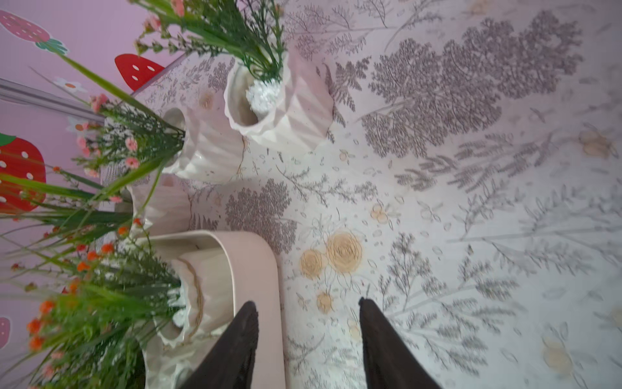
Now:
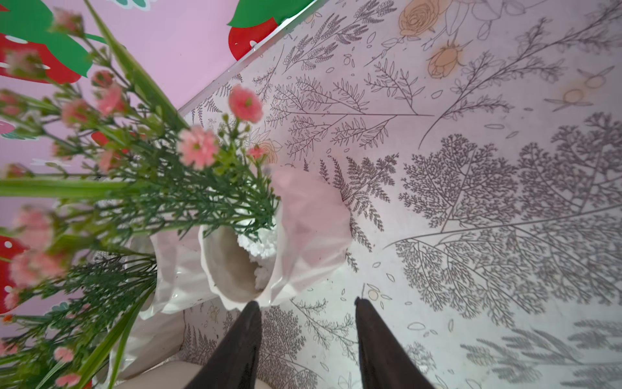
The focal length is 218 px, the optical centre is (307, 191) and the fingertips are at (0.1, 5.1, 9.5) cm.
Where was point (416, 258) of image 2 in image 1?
[374, 125]
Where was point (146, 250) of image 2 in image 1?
[176, 124]
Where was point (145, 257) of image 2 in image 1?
[175, 130]
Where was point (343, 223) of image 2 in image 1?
[328, 109]
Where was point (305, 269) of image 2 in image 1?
[299, 109]
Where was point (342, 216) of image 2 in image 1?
[328, 103]
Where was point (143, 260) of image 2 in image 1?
[173, 131]
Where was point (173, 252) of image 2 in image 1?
[198, 123]
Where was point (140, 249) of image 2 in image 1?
[172, 122]
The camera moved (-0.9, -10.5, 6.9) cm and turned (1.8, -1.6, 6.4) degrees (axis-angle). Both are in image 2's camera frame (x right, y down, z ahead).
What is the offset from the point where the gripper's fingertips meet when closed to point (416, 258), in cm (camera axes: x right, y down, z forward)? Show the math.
Same point in image 1: (374, 125)
Lens distortion: small, but non-square pixels can throw off triangulation
Depth ≈ 15.1 cm
Right of the camera ≈ 7.6 cm
Down from the camera ≈ 4.4 cm
Offset = (right, down, depth) - fingertips = (7.6, 4.4, 15.1) - (0.1, 5.1, 9.5) = (7.5, -0.7, 5.6) cm
Between the fingers? no
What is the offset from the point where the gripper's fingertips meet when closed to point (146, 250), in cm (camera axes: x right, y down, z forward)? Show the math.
Same point in image 1: (176, 124)
Lens distortion: small, but non-square pixels can throw off triangulation
Depth ≈ 21.4 cm
Right of the camera ≈ -15.7 cm
Down from the camera ≈ 5.5 cm
Offset = (right, down, depth) - fingertips = (-15.7, 5.5, 21.4) - (0.1, 5.1, 9.5) = (-15.8, 0.4, 11.9) cm
Between the fingers? no
